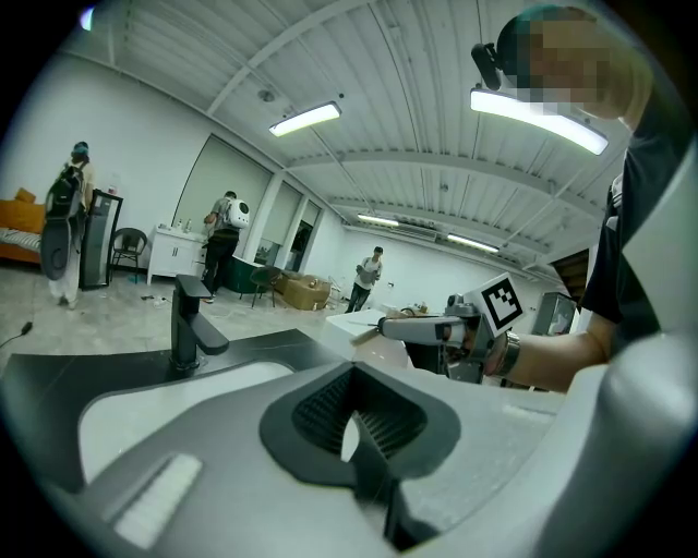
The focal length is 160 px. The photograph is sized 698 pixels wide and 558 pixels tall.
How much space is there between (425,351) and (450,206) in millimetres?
3557

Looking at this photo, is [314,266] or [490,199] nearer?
[490,199]

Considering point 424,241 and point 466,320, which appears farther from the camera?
point 424,241

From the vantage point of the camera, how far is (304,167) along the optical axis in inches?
110.71

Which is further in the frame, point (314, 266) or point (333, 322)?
point (314, 266)

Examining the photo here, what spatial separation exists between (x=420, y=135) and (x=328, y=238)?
139.70 inches

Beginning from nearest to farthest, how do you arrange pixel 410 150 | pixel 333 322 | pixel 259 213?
pixel 333 322
pixel 410 150
pixel 259 213

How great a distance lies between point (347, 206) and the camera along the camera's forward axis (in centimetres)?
410.0

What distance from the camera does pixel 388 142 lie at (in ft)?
6.057

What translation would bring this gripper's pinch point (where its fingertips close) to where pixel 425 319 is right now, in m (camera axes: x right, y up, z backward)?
(0.086, 0.004, -0.083)

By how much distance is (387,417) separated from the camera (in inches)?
3.02

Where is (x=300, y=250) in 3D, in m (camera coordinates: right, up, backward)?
(-1.438, 0.880, -4.593)

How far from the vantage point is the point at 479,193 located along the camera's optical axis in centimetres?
207.5

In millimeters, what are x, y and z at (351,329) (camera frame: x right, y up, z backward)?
(11, -426, -1392)

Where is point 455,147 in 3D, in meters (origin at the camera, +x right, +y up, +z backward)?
(1.288, 1.638, -1.490)

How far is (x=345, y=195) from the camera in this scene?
3984 millimetres

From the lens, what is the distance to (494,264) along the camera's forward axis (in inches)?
134.79

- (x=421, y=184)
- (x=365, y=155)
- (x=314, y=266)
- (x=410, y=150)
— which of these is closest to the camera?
(x=410, y=150)

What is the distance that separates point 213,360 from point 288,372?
188 millimetres

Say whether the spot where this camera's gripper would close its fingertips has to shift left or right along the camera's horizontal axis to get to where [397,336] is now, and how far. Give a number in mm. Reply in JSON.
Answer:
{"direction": "right", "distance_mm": 52}

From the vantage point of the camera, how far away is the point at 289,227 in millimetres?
4040

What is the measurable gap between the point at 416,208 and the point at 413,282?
6.310 ft

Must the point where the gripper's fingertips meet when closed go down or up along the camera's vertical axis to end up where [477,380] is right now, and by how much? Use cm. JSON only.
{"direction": "down", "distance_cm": 7.6}

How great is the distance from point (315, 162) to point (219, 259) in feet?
7.716

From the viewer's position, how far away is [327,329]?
1421 mm

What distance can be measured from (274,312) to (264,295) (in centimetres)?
76.3

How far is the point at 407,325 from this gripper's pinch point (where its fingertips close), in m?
0.107
